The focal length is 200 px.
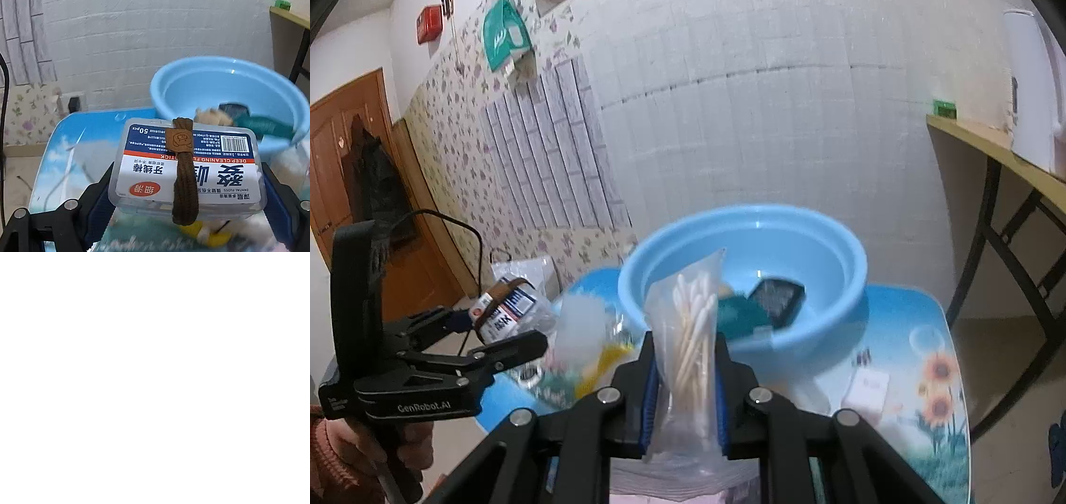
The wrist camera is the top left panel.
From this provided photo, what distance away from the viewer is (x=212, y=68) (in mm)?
370

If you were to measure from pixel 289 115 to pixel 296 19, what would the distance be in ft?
1.599

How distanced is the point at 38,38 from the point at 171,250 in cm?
76.8

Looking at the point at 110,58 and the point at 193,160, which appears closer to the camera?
the point at 193,160

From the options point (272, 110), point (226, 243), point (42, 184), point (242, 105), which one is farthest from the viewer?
point (242, 105)

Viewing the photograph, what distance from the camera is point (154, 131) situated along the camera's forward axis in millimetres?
101

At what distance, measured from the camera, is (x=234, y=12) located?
2.004 ft

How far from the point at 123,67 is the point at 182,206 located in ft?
2.345

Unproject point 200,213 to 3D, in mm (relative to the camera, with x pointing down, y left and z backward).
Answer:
(40, -19, -82)

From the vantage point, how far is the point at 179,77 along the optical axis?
348 millimetres

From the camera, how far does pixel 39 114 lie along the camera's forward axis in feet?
2.701

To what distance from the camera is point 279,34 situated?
0.674 metres

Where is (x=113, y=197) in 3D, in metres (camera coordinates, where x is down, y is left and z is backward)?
(0.032, 0.019, -0.083)

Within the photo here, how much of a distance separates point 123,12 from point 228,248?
2.276 ft

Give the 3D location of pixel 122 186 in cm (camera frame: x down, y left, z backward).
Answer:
(2.7, 1.5, -8.5)

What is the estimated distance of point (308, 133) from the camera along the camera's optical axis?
32.0cm

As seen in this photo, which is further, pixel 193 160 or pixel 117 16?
pixel 117 16

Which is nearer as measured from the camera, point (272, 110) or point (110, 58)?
point (272, 110)

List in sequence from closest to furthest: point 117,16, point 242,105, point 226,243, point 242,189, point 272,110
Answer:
point 242,189 < point 226,243 < point 272,110 < point 242,105 < point 117,16

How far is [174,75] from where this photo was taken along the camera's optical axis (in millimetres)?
341

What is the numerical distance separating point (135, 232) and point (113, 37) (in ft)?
2.072

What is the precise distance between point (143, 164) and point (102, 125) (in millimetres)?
291

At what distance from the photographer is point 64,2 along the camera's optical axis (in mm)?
527
